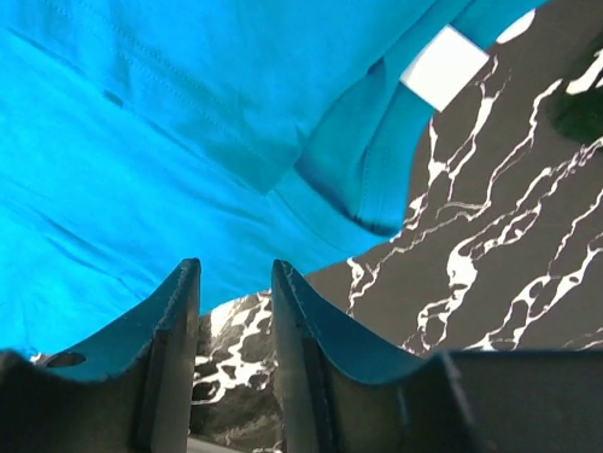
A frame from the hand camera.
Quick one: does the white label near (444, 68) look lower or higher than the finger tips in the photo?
Higher

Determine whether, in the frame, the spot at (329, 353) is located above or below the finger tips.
Below

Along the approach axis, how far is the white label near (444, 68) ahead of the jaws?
8.1 cm

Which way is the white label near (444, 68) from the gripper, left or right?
Right

